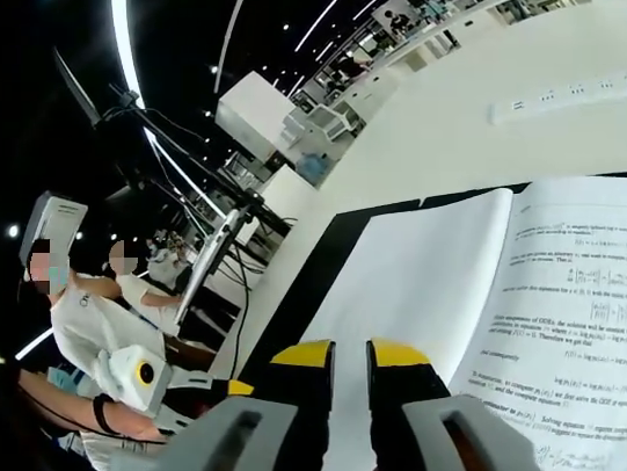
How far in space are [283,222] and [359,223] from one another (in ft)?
1.26

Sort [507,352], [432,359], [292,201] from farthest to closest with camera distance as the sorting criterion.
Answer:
[292,201] > [432,359] > [507,352]

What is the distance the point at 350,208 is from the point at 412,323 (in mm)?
248

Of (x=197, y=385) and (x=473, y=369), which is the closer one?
(x=473, y=369)

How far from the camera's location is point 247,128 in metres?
4.04

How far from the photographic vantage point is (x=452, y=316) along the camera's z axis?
0.404 feet

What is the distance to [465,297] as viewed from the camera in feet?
0.40

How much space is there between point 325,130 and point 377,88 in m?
1.16

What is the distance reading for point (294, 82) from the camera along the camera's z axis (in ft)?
14.86

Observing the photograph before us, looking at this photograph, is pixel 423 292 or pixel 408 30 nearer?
pixel 423 292

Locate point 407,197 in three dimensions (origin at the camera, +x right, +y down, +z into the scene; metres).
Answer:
(0.106, -0.043, 0.262)

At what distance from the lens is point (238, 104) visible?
12.848 ft

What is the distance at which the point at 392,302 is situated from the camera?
179mm

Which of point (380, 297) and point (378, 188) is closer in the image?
point (380, 297)

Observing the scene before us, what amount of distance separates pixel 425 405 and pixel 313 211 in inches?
18.85

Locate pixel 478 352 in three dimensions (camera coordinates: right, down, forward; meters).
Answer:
(0.082, 0.061, 0.094)

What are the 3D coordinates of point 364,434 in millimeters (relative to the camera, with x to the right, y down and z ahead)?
(27, 126, 114)

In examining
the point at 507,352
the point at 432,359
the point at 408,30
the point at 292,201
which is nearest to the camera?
the point at 507,352

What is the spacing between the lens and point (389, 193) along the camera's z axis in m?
0.30

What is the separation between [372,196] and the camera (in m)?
0.34

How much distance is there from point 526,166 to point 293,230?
47.1cm

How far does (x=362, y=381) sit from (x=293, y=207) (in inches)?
73.68

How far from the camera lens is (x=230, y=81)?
12.753ft
